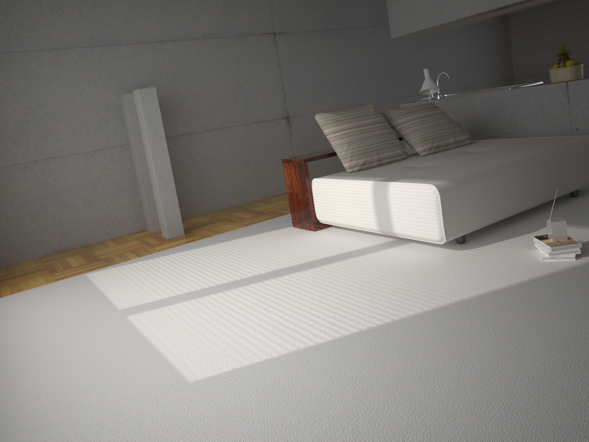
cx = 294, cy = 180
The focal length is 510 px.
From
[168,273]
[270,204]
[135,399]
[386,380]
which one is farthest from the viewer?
[270,204]

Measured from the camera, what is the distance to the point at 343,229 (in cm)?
485

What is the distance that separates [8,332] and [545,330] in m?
3.38

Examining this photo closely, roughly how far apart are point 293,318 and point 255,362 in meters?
0.50

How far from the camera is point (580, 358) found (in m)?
2.10

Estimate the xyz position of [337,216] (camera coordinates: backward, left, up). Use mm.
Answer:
(-4617, -389, -330)

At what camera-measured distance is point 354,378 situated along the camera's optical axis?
7.32 feet

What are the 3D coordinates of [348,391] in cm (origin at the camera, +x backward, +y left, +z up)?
(-214, -23, -89)

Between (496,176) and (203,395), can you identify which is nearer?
(203,395)

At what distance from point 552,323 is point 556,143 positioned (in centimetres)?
260

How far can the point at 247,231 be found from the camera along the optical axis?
5.42m

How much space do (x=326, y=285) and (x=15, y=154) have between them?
413 cm

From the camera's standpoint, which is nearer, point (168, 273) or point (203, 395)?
point (203, 395)

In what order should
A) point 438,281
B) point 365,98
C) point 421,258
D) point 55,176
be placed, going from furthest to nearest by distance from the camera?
1. point 365,98
2. point 55,176
3. point 421,258
4. point 438,281

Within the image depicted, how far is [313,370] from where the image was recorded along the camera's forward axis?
2.36 meters

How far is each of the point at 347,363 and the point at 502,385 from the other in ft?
2.23

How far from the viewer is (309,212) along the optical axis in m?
4.94

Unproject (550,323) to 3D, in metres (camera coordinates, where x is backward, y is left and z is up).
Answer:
(-2.43, -1.23, -0.68)

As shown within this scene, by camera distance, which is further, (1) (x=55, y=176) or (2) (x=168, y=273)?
(1) (x=55, y=176)

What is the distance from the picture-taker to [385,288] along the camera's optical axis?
3.21 metres

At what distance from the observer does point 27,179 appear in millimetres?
5742

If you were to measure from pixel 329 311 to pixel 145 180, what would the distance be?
12.4 feet

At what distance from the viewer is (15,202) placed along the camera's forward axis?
569cm
